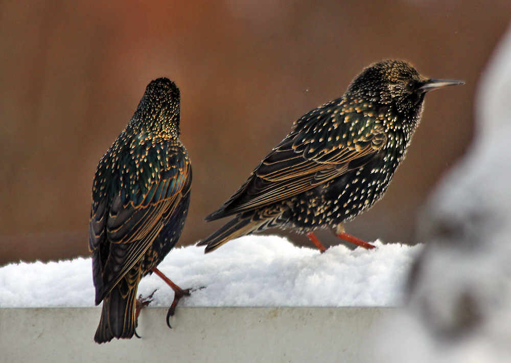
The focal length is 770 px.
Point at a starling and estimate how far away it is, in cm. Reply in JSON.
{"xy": [138, 207], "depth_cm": 49.4}
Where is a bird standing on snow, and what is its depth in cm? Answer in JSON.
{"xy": [332, 158], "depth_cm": 53.4}
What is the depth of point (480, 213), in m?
0.348
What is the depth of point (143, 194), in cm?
50.1
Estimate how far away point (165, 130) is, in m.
0.554
